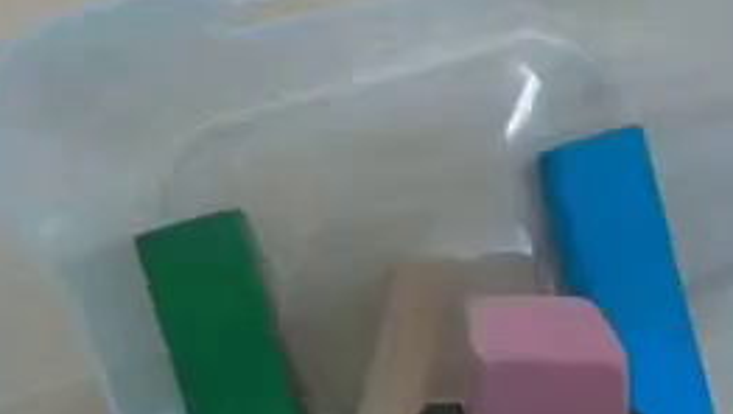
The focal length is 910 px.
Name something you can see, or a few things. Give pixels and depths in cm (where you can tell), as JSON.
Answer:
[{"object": "green bar", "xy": [225, 370], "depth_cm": 20.8}, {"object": "blue bar", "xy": [630, 275], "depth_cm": 21.2}, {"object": "clear plastic container", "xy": [82, 107]}]

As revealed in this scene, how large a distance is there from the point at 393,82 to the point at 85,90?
0.246 feet

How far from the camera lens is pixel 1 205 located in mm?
229

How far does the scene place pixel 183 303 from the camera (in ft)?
0.69

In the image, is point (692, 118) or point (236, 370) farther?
point (692, 118)

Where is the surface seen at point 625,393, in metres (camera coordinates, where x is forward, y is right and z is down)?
(0.082, 0.024, 0.017)

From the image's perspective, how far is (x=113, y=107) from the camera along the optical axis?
0.23m

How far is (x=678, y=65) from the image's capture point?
23.4 cm

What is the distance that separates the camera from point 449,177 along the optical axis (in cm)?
23.2

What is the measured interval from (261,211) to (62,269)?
5.0cm

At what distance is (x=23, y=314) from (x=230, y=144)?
65mm

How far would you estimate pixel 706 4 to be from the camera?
0.23 metres

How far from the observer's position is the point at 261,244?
23.0 cm

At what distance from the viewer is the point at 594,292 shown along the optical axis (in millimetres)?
212

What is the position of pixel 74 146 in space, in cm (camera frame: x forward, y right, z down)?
(23.0, -7.0, -1.4)

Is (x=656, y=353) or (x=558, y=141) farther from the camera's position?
(x=558, y=141)
